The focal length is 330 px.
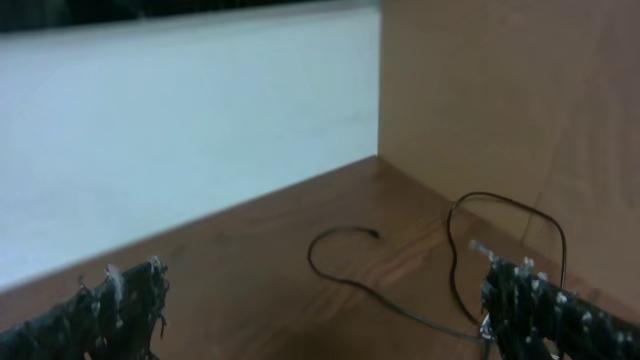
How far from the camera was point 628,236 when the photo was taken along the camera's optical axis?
441 millimetres

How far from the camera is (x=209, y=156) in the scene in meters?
0.64

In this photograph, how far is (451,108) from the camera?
626mm

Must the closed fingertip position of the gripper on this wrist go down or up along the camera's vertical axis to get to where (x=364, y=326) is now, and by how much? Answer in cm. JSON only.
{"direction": "down", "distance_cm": 17.9}

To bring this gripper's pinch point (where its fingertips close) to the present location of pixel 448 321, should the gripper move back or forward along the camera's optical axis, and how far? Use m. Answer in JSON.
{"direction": "forward", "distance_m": 0.371}

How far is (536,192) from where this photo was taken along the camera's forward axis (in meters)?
0.53

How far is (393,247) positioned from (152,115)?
19.11 inches

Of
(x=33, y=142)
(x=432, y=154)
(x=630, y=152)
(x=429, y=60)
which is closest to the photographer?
(x=630, y=152)

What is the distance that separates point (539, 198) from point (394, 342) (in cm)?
33.5

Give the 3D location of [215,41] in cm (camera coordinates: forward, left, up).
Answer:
(55.3, 17.4, 23.5)

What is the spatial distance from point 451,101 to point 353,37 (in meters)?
0.24

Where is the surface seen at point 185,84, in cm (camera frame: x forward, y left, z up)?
(55.7, 22.7, 16.2)

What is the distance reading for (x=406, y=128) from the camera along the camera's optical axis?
0.75 m

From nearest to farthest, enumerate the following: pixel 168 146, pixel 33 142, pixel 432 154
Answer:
pixel 33 142, pixel 168 146, pixel 432 154

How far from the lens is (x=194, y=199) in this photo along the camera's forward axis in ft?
2.17

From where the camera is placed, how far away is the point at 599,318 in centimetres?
6.1

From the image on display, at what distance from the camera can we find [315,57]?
2.162 ft

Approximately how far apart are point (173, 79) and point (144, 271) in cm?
52.9

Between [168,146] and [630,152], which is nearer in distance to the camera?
[630,152]

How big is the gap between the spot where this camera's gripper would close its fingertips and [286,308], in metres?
0.44

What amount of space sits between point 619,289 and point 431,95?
1.427 feet

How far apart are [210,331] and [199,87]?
40.1 centimetres

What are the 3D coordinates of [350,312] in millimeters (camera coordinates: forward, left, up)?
(489, -51, -202)

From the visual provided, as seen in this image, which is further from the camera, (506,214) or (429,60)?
(429,60)

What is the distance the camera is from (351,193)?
75.4 cm

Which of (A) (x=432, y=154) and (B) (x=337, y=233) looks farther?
(A) (x=432, y=154)

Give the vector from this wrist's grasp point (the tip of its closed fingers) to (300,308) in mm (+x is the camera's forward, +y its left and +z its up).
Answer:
(404, 25, -165)
